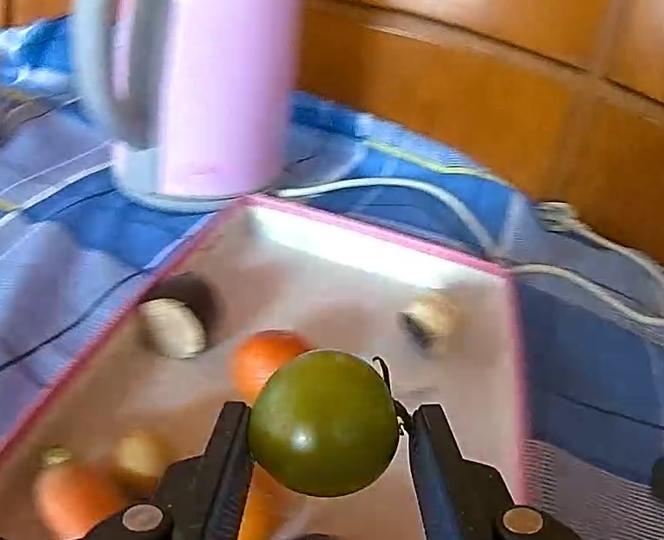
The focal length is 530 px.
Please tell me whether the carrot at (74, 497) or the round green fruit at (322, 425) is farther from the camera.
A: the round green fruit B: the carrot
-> B: the carrot
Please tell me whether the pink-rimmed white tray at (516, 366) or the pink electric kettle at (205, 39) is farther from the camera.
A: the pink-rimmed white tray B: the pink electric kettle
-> B: the pink electric kettle
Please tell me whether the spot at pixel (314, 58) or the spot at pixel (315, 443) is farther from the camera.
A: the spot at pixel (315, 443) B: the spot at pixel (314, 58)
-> B: the spot at pixel (314, 58)
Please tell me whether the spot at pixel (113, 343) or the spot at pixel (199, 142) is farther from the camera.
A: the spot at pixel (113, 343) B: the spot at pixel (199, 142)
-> B: the spot at pixel (199, 142)
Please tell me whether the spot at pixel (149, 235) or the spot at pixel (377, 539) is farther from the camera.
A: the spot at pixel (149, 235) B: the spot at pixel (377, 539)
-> A: the spot at pixel (149, 235)
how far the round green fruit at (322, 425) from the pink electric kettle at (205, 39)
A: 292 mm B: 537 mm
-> A: 292 mm
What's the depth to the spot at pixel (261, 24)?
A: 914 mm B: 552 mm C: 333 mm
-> C: 333 mm
